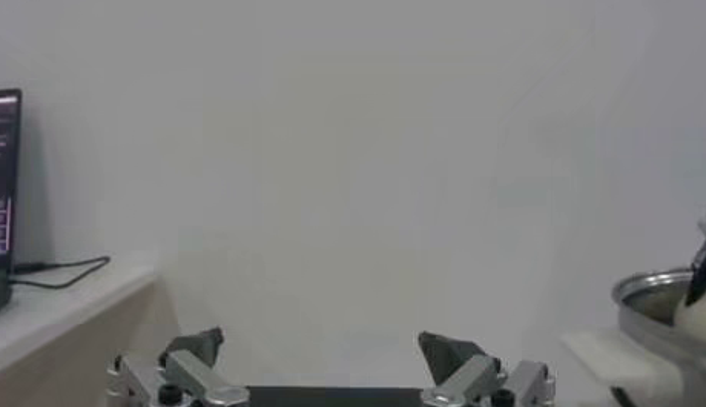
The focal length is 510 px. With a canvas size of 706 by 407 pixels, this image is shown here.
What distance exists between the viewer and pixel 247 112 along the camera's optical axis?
66.0cm

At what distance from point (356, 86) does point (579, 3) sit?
0.920 feet

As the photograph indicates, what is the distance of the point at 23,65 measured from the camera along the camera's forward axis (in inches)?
26.35

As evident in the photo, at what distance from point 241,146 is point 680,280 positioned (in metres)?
0.50

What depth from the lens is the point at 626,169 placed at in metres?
0.64

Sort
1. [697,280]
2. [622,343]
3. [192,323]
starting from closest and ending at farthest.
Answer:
[622,343] < [697,280] < [192,323]

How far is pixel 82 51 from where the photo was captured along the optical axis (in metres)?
0.67

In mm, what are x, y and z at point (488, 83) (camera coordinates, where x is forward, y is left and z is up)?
(645, -165, 147)

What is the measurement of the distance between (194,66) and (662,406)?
1.991 ft

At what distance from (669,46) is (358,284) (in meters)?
0.47

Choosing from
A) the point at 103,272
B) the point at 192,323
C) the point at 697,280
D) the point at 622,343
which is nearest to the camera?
the point at 622,343

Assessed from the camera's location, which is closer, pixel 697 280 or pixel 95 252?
pixel 697 280

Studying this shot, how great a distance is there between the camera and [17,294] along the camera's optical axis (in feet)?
1.74

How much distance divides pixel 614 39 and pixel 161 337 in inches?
27.29

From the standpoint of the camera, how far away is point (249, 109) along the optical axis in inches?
25.97

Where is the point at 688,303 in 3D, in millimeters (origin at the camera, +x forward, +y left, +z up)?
(466, -291, -87)

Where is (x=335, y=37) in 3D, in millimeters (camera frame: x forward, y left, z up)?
(650, 24, 211)

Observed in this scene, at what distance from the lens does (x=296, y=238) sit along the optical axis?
66.6 centimetres

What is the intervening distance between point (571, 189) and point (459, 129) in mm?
154

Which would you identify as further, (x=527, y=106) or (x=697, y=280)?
(x=527, y=106)

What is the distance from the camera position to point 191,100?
662mm

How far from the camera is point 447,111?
25.53 inches

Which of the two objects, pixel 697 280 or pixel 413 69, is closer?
pixel 697 280
